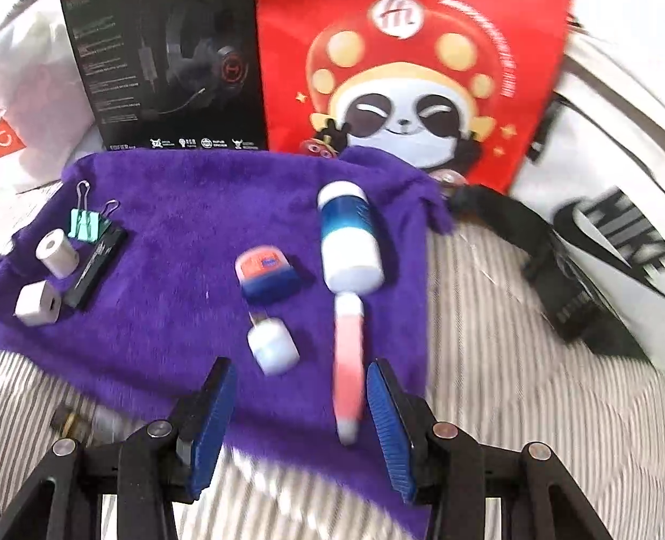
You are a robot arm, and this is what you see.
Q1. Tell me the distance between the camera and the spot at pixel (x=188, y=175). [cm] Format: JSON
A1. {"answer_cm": 26.7}

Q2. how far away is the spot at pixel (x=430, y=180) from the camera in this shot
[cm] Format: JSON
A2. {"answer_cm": 23.4}

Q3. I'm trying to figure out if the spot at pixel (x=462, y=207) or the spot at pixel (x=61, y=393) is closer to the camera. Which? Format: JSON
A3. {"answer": "spot at pixel (x=61, y=393)"}

